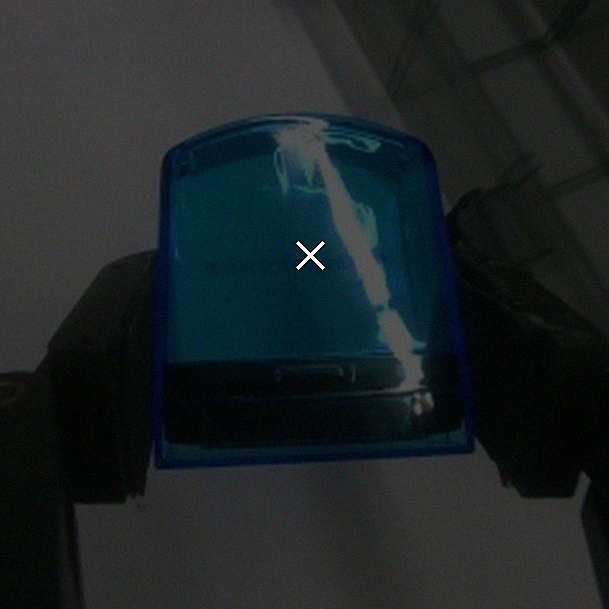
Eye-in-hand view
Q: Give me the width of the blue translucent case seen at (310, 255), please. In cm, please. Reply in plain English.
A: Something like 5 cm.
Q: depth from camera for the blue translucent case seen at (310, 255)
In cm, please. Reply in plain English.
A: Roughly 9 cm.
